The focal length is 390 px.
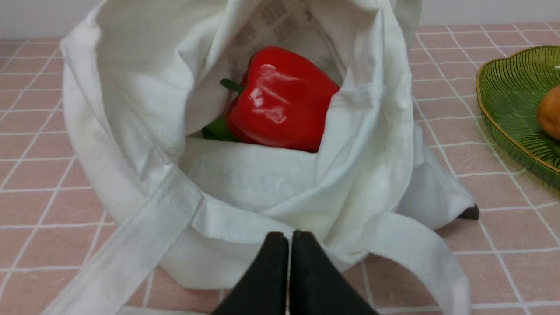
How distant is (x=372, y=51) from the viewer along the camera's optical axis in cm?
23.0

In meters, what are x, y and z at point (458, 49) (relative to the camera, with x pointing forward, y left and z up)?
(0.522, -0.233, 0.149)

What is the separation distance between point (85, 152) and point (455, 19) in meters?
0.544

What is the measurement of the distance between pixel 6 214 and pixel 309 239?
28.8 cm

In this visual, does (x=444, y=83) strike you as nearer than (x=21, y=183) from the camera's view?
No

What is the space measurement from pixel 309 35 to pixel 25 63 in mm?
369

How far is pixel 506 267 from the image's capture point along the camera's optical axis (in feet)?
0.899

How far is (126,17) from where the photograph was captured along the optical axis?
0.207 metres

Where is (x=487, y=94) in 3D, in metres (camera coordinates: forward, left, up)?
(0.400, -0.207, 0.069)

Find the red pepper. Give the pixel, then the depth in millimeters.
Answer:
(280, 101), 262 millimeters

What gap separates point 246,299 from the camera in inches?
3.10

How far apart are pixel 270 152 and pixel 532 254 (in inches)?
7.89

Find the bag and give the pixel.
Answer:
(131, 110)

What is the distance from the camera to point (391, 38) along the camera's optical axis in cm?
23.8

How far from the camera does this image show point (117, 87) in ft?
0.657

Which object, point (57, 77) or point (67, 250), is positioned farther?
point (57, 77)

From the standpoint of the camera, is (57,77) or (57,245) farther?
(57,77)

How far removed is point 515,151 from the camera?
1.123ft

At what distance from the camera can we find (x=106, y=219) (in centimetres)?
29.7
